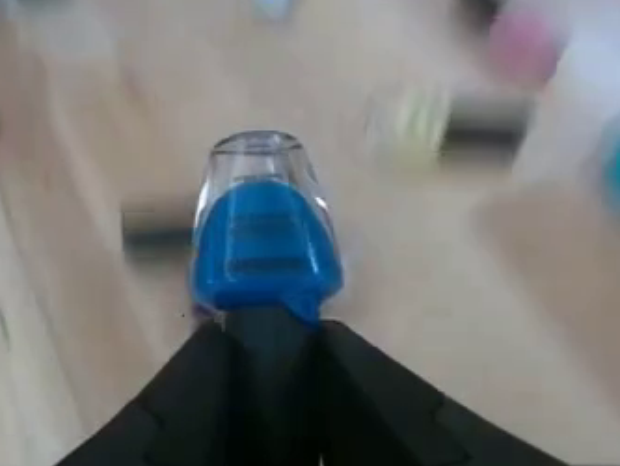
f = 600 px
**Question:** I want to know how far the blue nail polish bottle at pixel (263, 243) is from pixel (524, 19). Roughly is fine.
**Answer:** 252mm.

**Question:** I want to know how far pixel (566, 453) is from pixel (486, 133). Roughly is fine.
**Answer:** 134mm.

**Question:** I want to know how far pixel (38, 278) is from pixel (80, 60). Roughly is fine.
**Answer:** 124mm.

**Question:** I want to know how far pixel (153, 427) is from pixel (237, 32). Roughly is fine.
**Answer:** 274mm.

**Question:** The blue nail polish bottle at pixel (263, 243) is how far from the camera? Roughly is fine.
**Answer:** 102mm.

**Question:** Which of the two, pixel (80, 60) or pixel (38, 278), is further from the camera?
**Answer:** Pixel (80, 60).

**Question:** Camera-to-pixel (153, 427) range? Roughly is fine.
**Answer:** 65mm.

